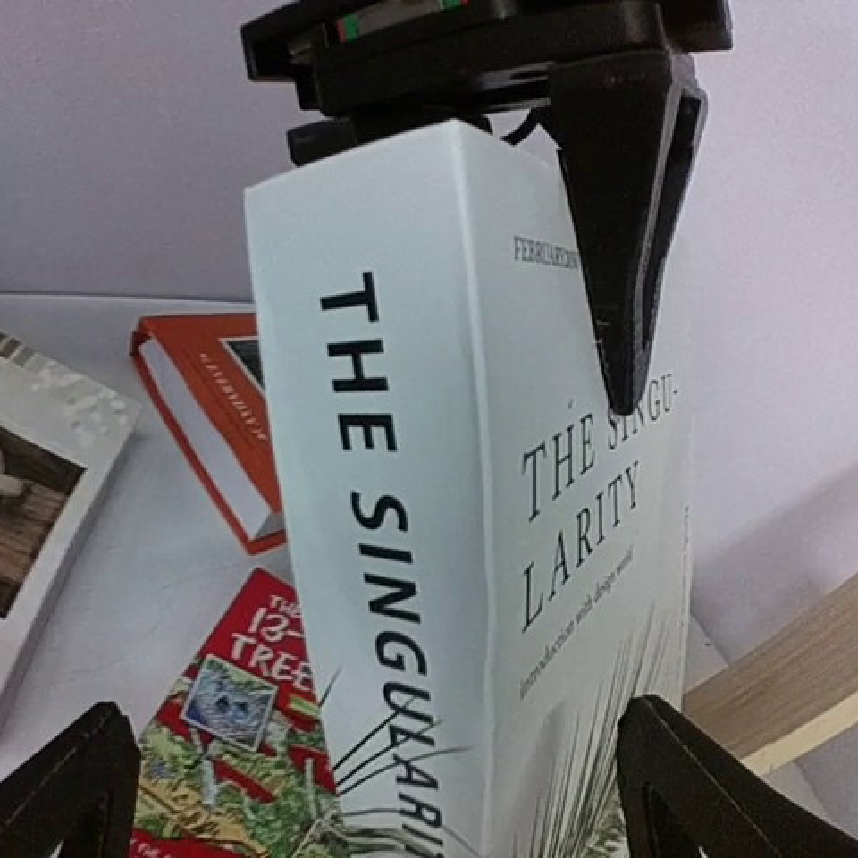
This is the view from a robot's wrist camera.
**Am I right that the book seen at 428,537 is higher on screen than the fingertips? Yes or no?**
Yes.

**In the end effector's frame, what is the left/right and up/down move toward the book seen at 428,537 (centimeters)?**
It's 0.7 centimeters to the right and 3.7 centimeters up.

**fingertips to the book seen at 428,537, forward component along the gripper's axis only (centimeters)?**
0.9 centimeters or so.

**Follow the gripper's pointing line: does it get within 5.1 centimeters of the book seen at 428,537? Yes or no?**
Yes.

